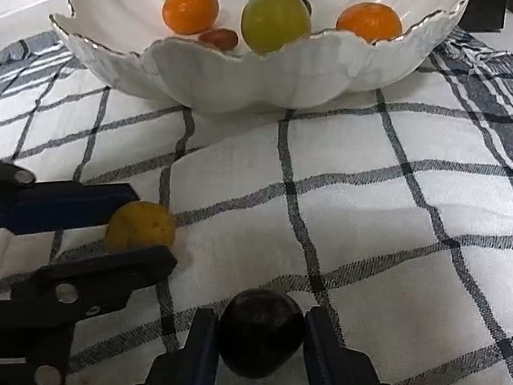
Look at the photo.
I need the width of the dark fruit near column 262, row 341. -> I'd estimate 2.9cm.
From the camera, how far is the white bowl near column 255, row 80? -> 17.4cm from the camera.
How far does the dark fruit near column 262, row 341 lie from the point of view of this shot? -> Around 11.1cm.
